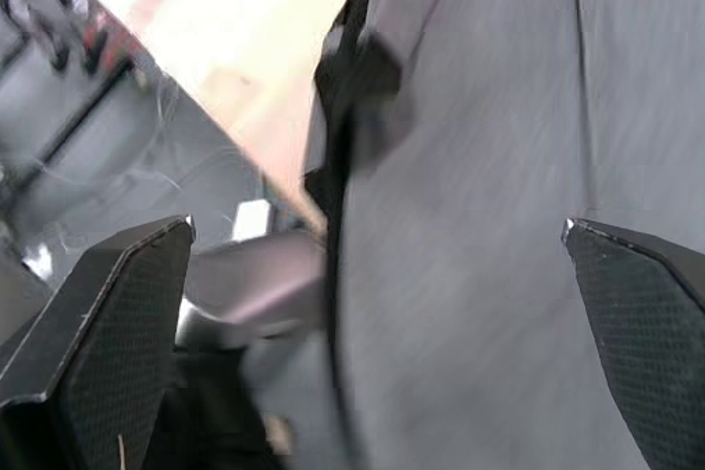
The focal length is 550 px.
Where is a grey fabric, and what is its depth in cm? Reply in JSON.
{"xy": [488, 417], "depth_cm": 16.4}
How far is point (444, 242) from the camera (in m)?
0.20
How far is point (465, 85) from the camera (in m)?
0.22
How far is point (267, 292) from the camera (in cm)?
48.6
